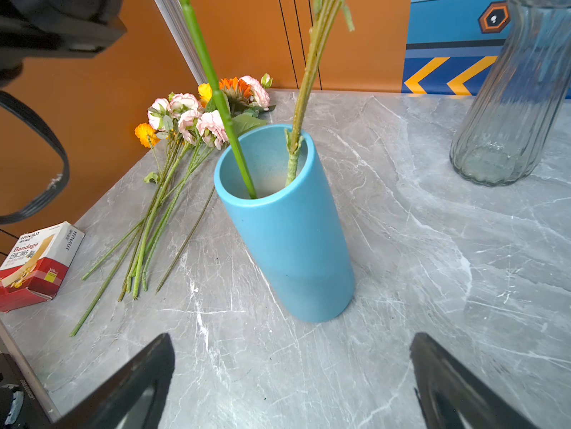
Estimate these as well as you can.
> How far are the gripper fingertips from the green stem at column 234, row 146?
11.3 cm
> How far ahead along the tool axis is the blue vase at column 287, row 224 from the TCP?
7.0 cm
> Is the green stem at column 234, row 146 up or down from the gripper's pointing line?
up
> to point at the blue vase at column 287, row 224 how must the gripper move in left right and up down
left by 0.1 cm, then up by 1.0 cm
